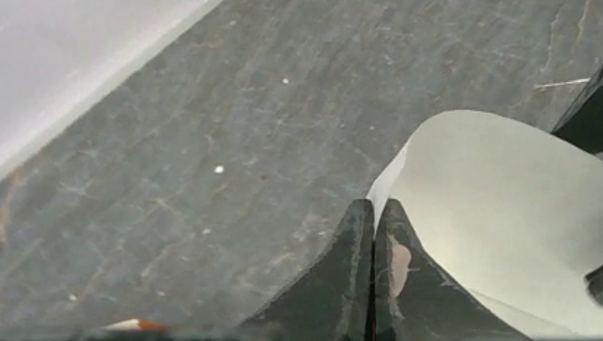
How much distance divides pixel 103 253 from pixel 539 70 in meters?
0.397

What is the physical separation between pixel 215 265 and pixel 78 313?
12.1 cm

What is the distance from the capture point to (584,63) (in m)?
0.491

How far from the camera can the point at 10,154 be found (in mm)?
635

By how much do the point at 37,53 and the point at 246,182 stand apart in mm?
227

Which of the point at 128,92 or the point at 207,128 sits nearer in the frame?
the point at 207,128

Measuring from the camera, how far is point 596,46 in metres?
0.493

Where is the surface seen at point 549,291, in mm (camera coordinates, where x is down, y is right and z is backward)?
(33, 67, -165)

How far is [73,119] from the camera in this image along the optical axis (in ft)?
2.074

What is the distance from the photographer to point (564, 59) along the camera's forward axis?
0.498 m

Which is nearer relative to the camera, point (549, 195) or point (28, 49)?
point (549, 195)

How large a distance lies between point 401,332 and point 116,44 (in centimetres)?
60.6

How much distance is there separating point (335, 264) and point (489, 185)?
0.231 ft

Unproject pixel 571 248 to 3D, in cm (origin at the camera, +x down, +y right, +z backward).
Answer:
(2.1, 7.2, -16.2)

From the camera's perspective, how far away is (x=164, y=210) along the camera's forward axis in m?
0.561

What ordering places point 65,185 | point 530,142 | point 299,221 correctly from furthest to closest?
1. point 65,185
2. point 299,221
3. point 530,142

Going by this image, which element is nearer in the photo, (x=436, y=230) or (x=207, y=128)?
(x=436, y=230)

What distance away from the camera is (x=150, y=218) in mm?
562

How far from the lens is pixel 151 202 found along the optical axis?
0.568 metres

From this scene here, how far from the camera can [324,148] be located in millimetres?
536

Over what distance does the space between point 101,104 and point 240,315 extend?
25.9cm

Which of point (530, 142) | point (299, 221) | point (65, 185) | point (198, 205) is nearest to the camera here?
point (530, 142)

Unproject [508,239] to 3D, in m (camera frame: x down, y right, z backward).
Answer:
(0.018, 0.055, -0.163)
